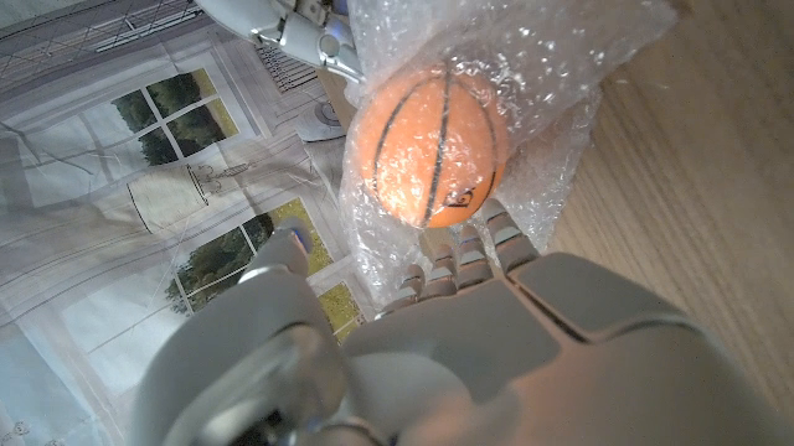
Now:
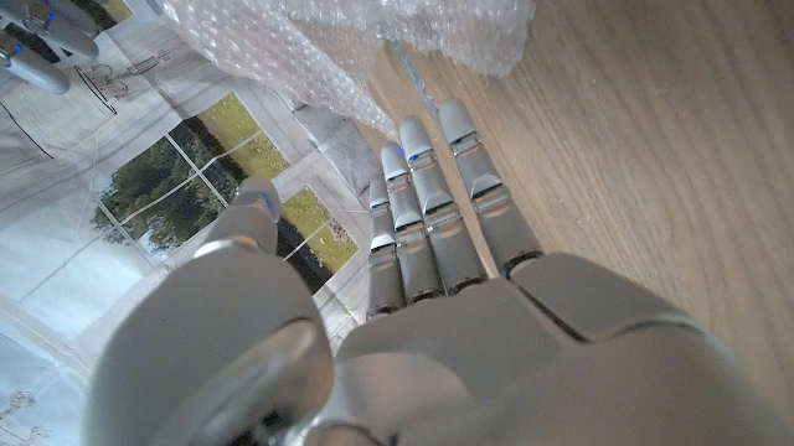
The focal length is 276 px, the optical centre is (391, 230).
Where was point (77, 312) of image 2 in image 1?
[128, 371]
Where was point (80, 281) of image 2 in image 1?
[140, 343]
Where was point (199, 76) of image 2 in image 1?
[276, 182]
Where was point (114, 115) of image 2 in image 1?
[206, 206]
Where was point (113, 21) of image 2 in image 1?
[223, 136]
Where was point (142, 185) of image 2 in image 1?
[211, 264]
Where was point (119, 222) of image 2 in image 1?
[186, 294]
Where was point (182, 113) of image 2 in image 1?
[257, 210]
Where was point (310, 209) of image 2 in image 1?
[343, 304]
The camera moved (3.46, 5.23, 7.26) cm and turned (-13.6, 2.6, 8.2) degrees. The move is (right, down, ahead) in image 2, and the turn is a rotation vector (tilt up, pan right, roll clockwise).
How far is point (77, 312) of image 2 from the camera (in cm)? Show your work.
In image 1: (128, 371)
Lens distortion: small, but non-square pixels can throw off triangulation
Depth: about 40.3 cm
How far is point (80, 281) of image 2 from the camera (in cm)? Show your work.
In image 1: (140, 343)
Lens distortion: small, but non-square pixels can throw off triangulation
Depth: about 39.7 cm
